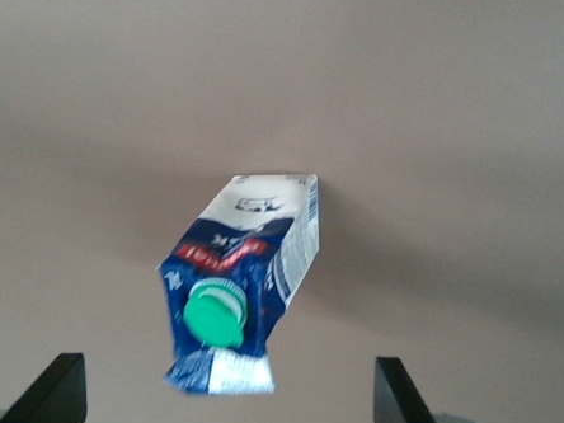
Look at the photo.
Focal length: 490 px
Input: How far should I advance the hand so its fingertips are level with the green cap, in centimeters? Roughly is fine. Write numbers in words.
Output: Eight centimetres
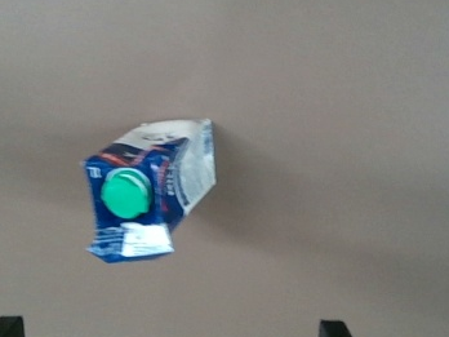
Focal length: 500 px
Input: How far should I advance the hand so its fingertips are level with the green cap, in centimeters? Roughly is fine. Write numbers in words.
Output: Eighteen centimetres
